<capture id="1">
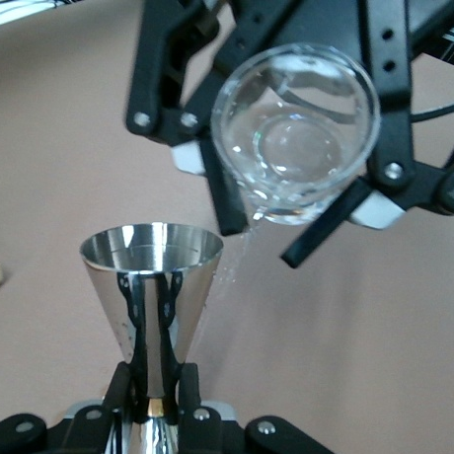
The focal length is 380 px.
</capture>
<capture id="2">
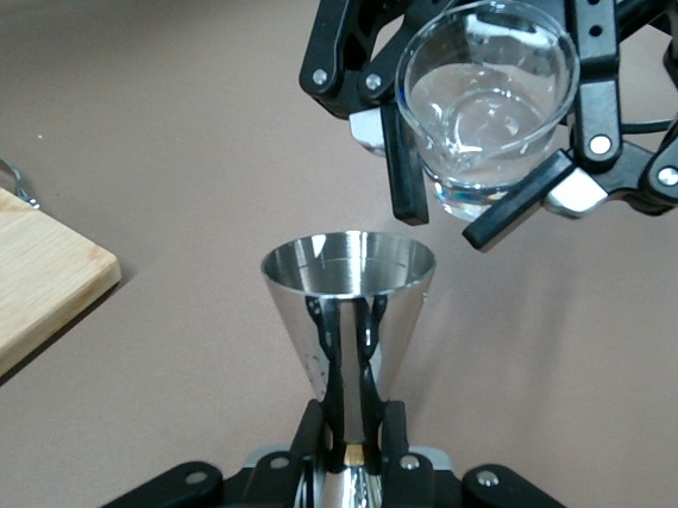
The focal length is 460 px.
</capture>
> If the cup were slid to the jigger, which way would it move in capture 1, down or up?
Down.
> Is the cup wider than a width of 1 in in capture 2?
Yes.
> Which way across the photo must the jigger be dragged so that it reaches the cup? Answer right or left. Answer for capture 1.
Right.
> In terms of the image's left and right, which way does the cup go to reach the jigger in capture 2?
Left.
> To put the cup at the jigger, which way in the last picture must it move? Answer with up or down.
Down.
